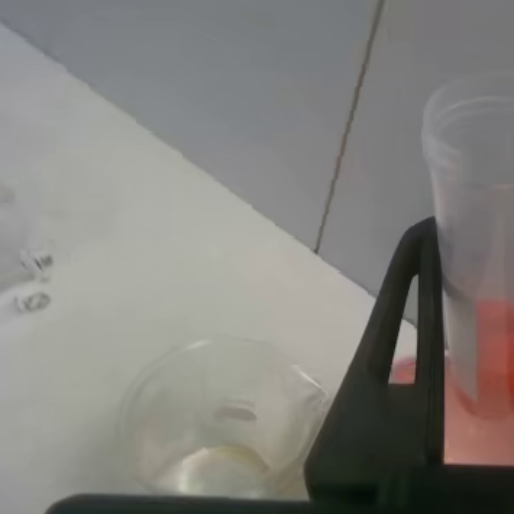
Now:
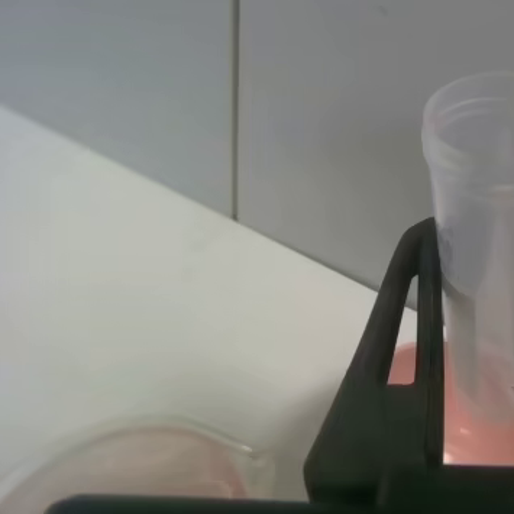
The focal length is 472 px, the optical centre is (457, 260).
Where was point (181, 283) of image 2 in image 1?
[265, 291]
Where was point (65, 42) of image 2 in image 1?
[232, 115]
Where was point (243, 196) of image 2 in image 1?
[327, 233]
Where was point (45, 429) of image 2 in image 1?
[155, 369]
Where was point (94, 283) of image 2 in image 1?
[206, 279]
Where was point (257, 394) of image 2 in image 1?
[303, 381]
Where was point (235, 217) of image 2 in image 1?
[315, 251]
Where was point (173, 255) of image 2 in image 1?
[263, 271]
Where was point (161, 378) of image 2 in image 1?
[238, 354]
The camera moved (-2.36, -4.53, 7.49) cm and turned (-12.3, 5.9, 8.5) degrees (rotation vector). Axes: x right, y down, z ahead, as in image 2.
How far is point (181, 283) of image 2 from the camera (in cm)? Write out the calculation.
In image 1: (265, 291)
Lens distortion: small
With the camera's turn undone = (265, 291) rotated by (12.3, -5.9, -8.5) degrees = (205, 222)
Disparity in y = 222 - 283 = -61 px
Pixels from centre = 222 - 260 = -38 px
Depth = (focal length * move down - pixels from centre * move ahead) / disparity = (472 * (-4.53) - (-38) * 7.49) / (-61) = (-2138.16 - (-284.62)) / (-61) = -1853.54 / (-61) = 30.4 cm
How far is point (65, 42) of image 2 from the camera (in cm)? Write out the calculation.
In image 1: (232, 115)
Lens distortion: small
With the camera's turn undone = (232, 115) rotated by (12.3, -5.9, -8.5) degrees = (114, 27)
Disparity in x = 114 - 65 = 49 px
Pixels from centre = 114 - 457 = -343 px
Depth = (focal length * move right - pixels from centre * move ahead) / disparity = (472 * (-2.36) - (-343) * 7.49) / 49 = (-1113.92 - (-2569.07)) / 49 = 1455.15 / 49 = 29.7 cm
